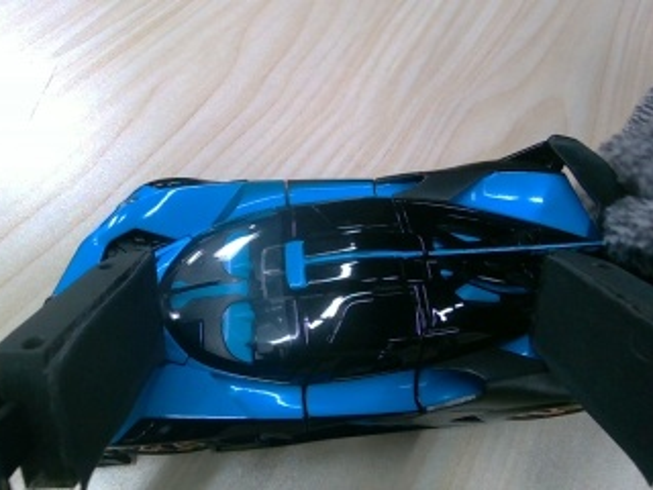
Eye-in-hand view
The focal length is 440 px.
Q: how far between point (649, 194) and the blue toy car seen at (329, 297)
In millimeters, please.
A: around 83 mm
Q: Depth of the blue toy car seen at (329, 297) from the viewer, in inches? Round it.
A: around 4 in
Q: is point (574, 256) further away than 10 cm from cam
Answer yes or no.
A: no
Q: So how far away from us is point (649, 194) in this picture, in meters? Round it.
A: around 0.11 m
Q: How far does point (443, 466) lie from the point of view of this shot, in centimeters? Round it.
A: around 11 cm
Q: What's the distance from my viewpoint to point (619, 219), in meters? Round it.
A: around 0.11 m
